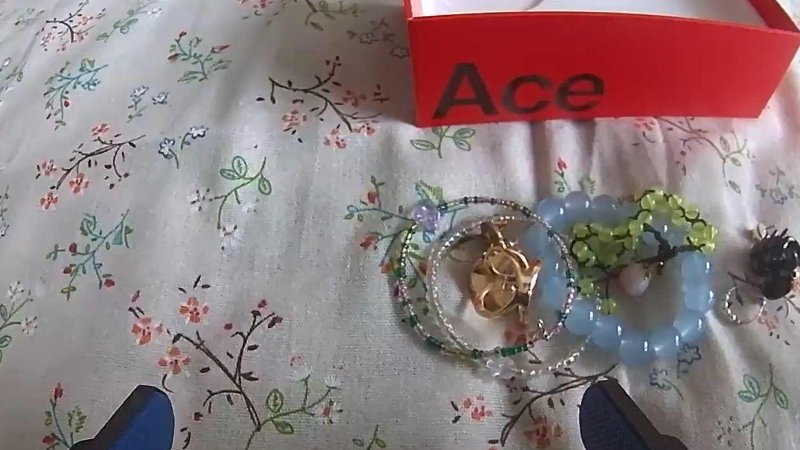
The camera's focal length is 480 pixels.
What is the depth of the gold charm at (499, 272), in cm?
16.5
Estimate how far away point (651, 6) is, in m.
0.171
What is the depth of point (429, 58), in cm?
16.3
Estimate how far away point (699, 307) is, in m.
0.138
